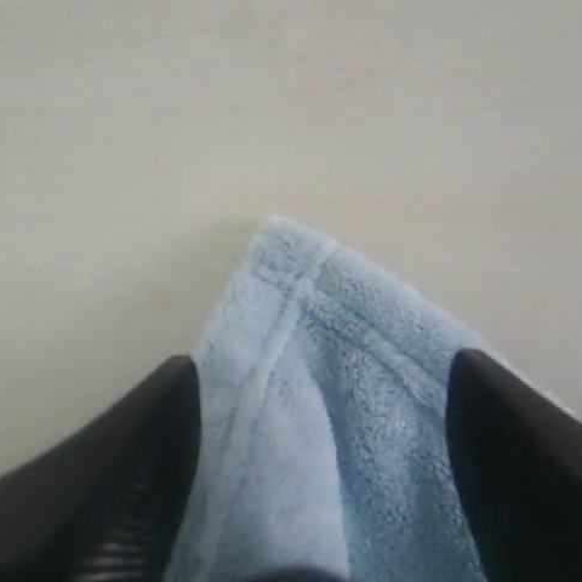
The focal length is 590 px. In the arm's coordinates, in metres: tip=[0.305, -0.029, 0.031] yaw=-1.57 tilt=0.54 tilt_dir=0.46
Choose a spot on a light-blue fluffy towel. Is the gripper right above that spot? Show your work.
Light-blue fluffy towel: at (351, 412)
Going straight down, the gripper lands at: (365, 403)
Offset right in the picture: about -0.004 m
Offset up in the picture: about -0.003 m
Picture right, in the arm's axes = (cos(yaw), sin(yaw)) = (cos(-1.57), sin(-1.57)) = (0.001, -1.000)
Picture up, in the arm's axes = (-sin(yaw), cos(yaw)) = (1.000, 0.001)
Move = offset right * picture right + offset up * picture up = -0.004 * (0.001, -1.000) + (-0.003) * (1.000, 0.001) = (-0.003, 0.004) m
New position = tip + move = (0.305, -0.029) + (-0.003, 0.004) = (0.302, -0.025) m
Length of the move = sqrt((-0.003)^2 + 0.004^2) = 0.005 m
Lined up (within 0.02 m)? 0.005 < 0.02, so yes
